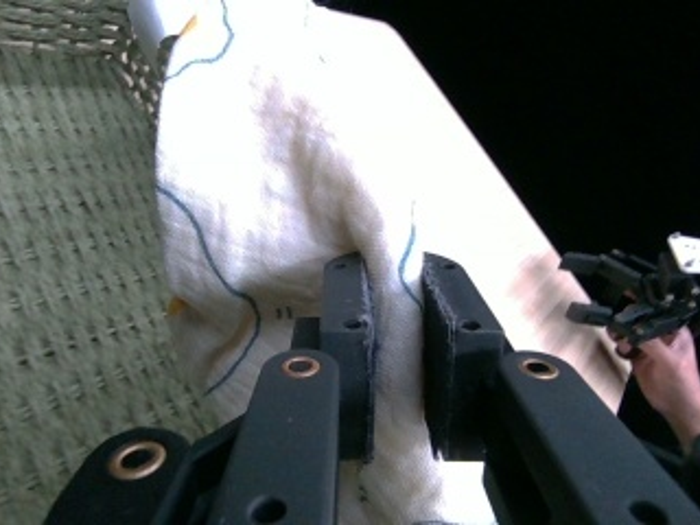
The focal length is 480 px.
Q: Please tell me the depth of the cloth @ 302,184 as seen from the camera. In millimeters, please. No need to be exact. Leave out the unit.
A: 93
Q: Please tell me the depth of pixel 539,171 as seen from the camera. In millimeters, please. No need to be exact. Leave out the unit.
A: 1328
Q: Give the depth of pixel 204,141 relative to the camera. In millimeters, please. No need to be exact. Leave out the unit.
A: 93
